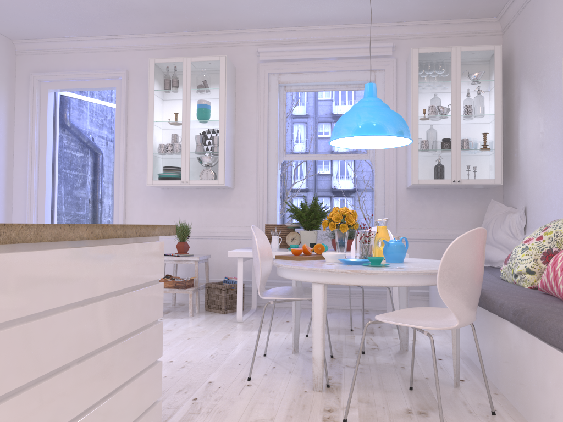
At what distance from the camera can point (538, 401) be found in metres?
2.00

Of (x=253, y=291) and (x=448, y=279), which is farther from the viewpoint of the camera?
(x=253, y=291)

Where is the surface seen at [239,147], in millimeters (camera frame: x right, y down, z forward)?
(-452, -682, 5237)

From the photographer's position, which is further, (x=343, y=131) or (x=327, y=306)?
(x=327, y=306)

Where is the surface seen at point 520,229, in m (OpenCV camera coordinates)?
(2.09, 0.17, 4.26)

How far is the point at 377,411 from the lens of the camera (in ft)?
7.30

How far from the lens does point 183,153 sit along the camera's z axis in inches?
193

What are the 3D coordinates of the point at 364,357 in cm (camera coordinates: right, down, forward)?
(53, 94, 312)

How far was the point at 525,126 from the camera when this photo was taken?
4.24m

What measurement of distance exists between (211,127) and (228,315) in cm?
185

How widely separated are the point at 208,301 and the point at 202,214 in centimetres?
99

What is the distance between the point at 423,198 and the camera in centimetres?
496

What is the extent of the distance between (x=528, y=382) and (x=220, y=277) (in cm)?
355

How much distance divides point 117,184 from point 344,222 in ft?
10.8

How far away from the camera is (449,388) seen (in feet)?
8.37

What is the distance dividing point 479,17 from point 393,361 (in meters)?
3.61

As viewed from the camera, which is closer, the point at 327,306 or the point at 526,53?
the point at 526,53

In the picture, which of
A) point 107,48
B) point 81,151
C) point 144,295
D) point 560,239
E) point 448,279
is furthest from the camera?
point 81,151

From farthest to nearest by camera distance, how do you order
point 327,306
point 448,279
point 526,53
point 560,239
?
point 327,306 → point 526,53 → point 560,239 → point 448,279

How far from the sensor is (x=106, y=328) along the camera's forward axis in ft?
4.89

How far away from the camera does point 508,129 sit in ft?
15.4

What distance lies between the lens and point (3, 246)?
3.51ft

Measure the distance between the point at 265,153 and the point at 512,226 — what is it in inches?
98.3
